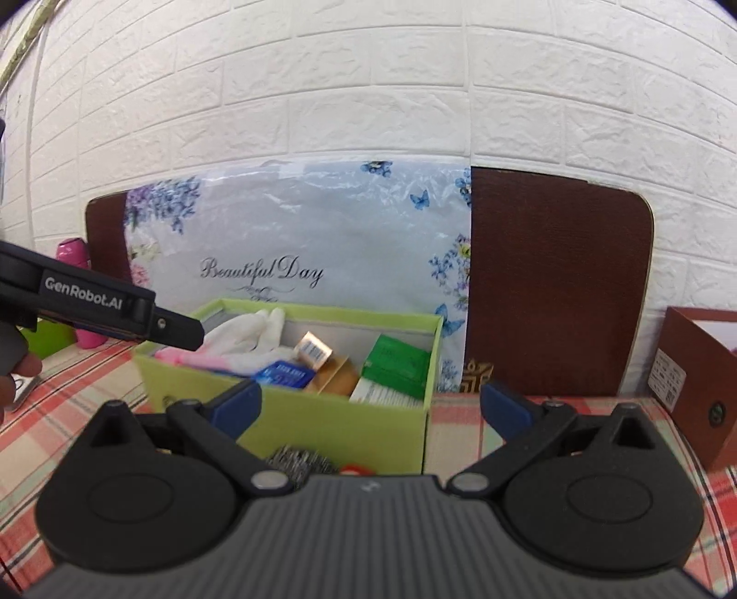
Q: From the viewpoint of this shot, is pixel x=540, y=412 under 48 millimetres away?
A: No
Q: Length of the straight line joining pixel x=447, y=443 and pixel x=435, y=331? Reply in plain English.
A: Close to 114 millimetres.
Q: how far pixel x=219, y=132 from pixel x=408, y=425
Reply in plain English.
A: It comes to 395 millimetres.
